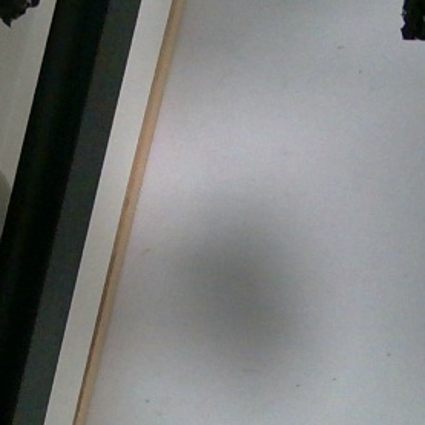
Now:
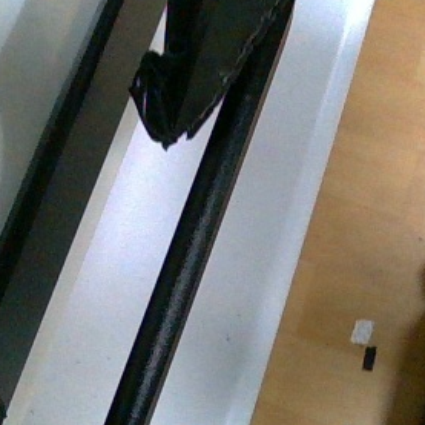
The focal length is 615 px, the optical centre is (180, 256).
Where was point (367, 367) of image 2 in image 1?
out of view
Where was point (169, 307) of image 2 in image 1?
moved
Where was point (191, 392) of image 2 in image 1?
out of view
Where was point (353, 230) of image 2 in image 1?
out of view
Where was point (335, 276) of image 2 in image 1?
out of view
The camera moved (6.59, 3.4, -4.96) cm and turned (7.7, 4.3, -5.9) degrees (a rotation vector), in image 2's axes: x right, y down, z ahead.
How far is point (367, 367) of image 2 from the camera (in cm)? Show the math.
Same point in image 1: out of view, so can't triangulate
Depth by eye ≈ 96.0 cm
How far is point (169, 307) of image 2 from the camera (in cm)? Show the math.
Same point in image 1: it moved, so can't triangulate
Depth by eye ≈ 11.0 cm
